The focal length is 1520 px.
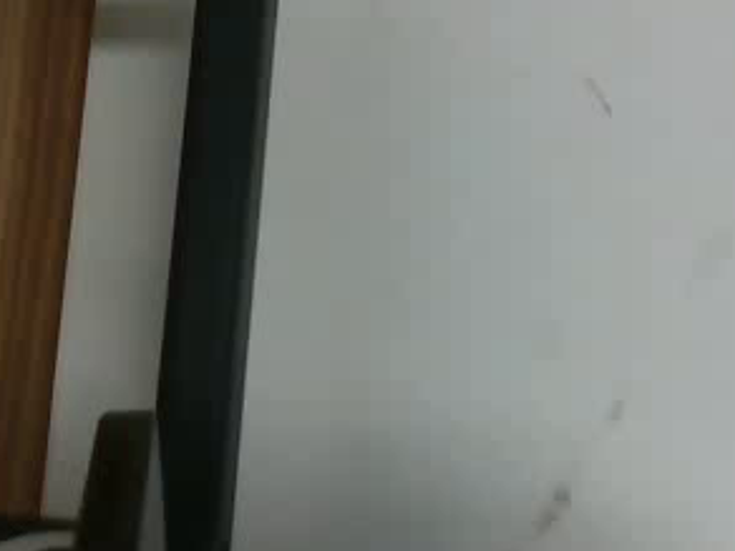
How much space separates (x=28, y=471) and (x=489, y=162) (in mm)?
123

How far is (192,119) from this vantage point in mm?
296

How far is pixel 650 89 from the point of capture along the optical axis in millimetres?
342

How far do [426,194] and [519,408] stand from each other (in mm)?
52

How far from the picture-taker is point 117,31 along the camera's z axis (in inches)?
14.24

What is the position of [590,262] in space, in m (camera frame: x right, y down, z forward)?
(0.048, -0.003, 0.336)

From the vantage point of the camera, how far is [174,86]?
0.357 m

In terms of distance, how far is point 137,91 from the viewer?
35.8 cm

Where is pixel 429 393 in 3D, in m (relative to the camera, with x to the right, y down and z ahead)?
(0.013, 0.026, 0.335)

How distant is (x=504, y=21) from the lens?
1.149ft

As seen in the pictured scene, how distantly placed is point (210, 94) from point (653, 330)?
10.9cm

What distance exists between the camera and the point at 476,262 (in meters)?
0.340

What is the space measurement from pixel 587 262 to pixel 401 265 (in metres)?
0.041

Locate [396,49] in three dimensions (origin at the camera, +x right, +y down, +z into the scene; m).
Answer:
(0.007, -0.053, 0.353)

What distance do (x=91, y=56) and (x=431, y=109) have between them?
0.272 feet

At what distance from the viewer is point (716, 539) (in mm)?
320

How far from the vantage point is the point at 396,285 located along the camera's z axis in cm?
34.1

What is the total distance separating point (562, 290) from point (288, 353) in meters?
0.062
